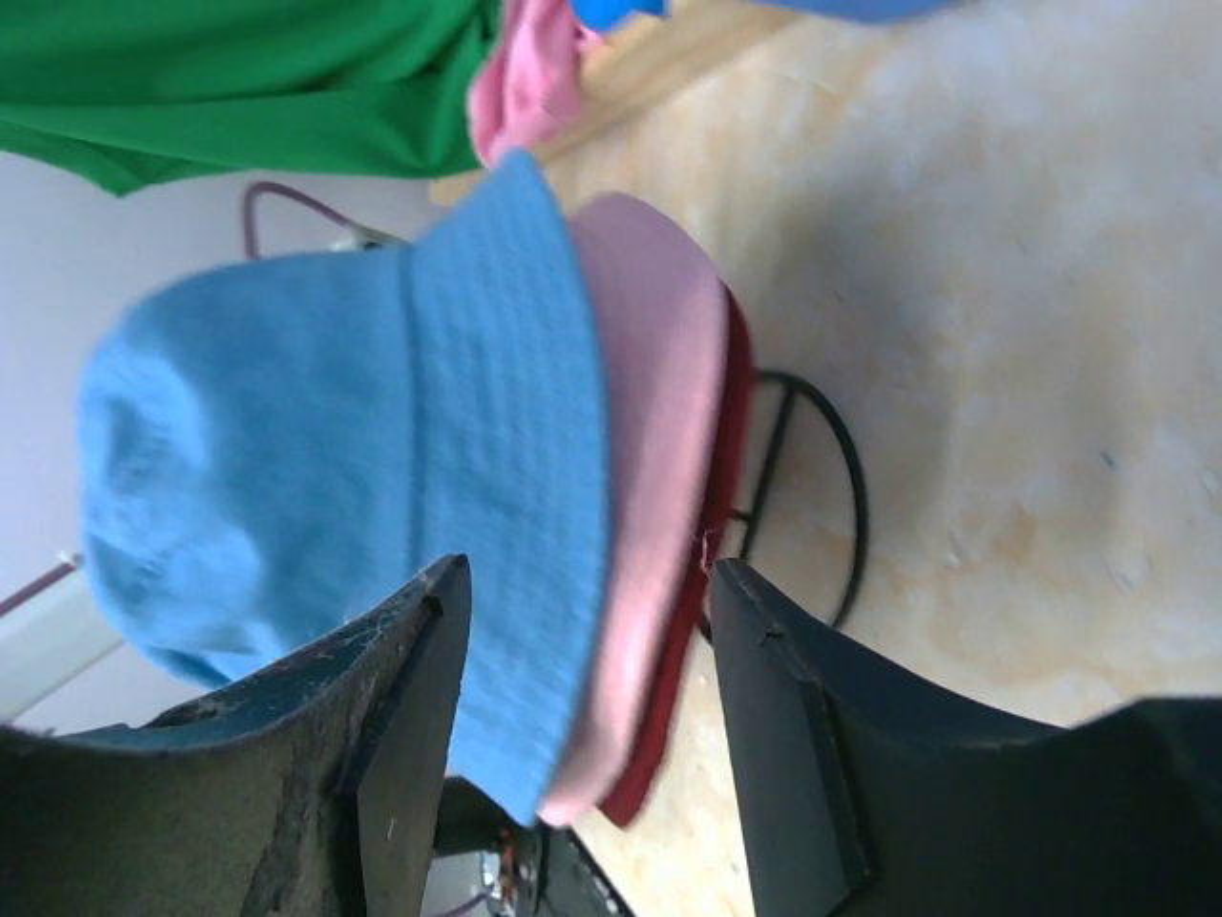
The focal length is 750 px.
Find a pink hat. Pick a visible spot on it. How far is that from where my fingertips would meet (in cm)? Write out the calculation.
Where the fingertips would meet: pixel (592, 566), depth ≈ 14.9 cm
Pink hat: pixel (652, 281), depth ≈ 21.2 cm
Forward = object depth - fingertip depth = 21.2 - 14.9 = 6.3 cm
Right of the fingertips ≈ 1.5 cm
Down from the fingertips ≈ -7.2 cm
Total distance = √(forward² + right² + down²) = √(6.3² + 1.5² + (-7.2)²) = 9.7 cm
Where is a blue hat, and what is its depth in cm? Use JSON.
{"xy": [312, 425], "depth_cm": 19.7}
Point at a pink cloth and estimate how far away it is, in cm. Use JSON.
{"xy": [524, 96], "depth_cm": 45.4}
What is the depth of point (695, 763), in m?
0.397
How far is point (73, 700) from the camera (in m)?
0.732
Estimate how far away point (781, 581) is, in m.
0.341
